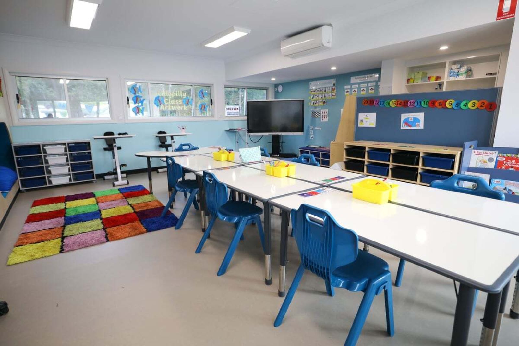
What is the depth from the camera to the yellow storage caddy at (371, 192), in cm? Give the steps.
Edges: (351, 185), (394, 195)
Actual span parallel to the image plane ≈ 28.9 cm
Span in pixels = √((394 − 351)² + (195 − 185)²) = 44 px
Focal length ≈ 260 px
Depth = focal length × actual span / span in pixels = 260 × 28.9 / 44 = 170.8 cm
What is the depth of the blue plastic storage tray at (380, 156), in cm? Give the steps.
Edges: (367, 154), (389, 157)
Actual span parallel to the image plane ≈ 35.0 cm
Span in pixels = √((389 − 367)² + (157 − 154)²) = 22 px
Depth = focal length × actual span / span in pixels = 260 × 35.0 / 22 = 413.6 cm
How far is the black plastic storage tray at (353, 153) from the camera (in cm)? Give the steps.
Edges: (345, 150), (365, 153)
Actual span parallel to the image plane ≈ 33.9 cm
Span in pixels = √((365 − 345)² + (153 − 150)²) = 20 px
Depth = focal length × actual span / span in pixels = 260 × 33.9 / 20 = 440.7 cm
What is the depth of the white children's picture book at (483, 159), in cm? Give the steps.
Edges: (470, 157), (496, 159)
Actual span parallel to the image plane ≈ 29.7 cm
Span in pixels = √((496 − 470)² + (159 − 157)²) = 26 px
Depth = focal length × actual span / span in pixels = 260 × 29.7 / 26 = 297.0 cm
